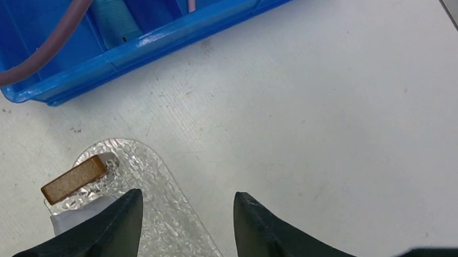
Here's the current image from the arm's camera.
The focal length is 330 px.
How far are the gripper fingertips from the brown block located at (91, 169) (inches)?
About 6.4 in

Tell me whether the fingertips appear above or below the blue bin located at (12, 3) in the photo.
Below

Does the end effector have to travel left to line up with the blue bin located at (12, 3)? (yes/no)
Yes

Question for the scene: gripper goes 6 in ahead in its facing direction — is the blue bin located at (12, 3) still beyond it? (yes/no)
Yes

